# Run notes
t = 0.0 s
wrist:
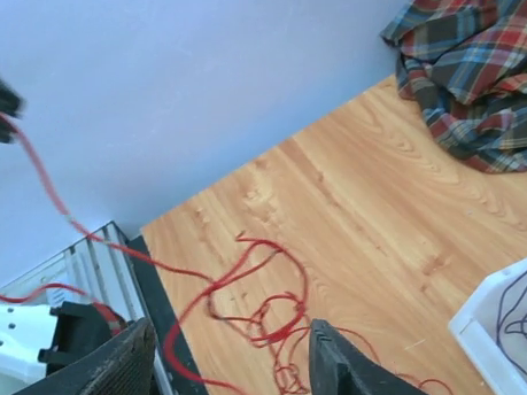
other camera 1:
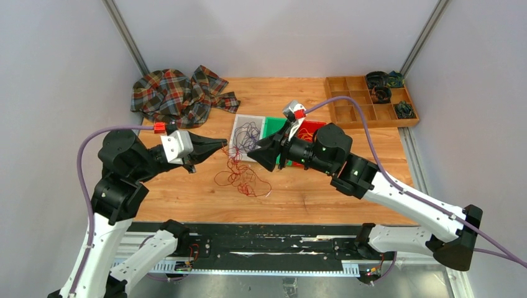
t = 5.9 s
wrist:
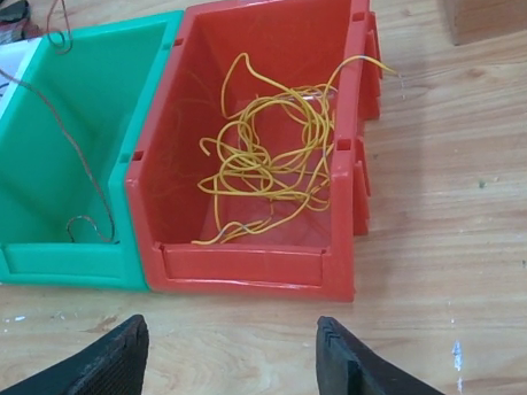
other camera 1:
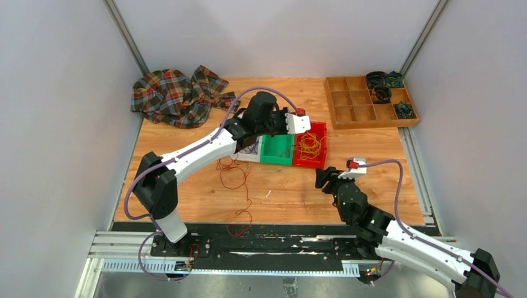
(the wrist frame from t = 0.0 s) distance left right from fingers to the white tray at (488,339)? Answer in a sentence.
Relative to the jaws, the side-to-side position of the white tray at (488,339) is 20.9 cm to the right.

